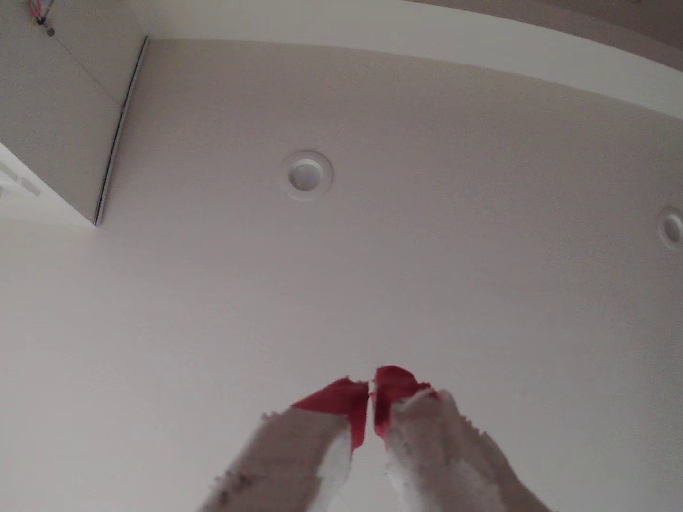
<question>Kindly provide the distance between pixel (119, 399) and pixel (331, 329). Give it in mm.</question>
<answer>687 millimeters.</answer>
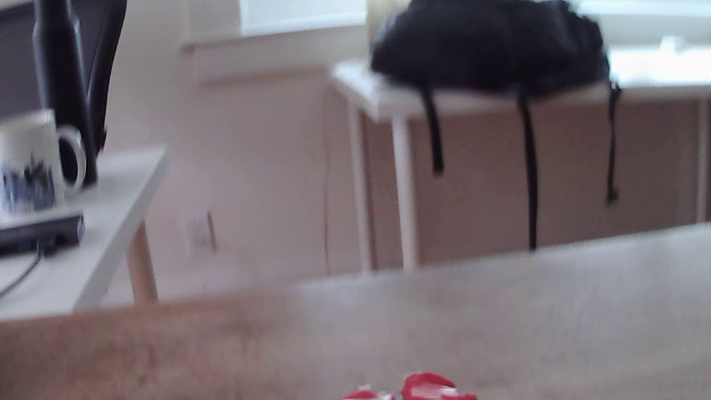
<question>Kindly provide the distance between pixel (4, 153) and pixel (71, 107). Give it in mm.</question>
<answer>111 millimeters.</answer>
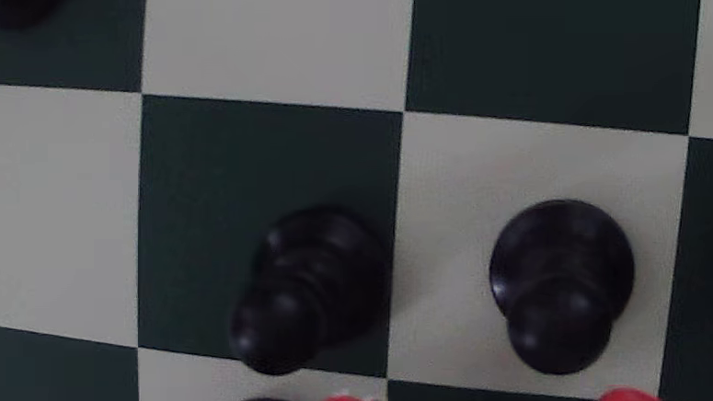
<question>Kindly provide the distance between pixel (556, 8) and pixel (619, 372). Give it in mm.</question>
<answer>48 millimeters.</answer>
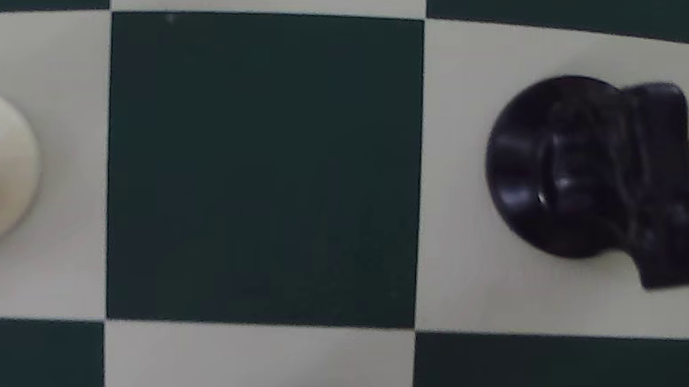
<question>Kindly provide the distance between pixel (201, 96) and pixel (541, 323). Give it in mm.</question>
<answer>47 millimeters.</answer>
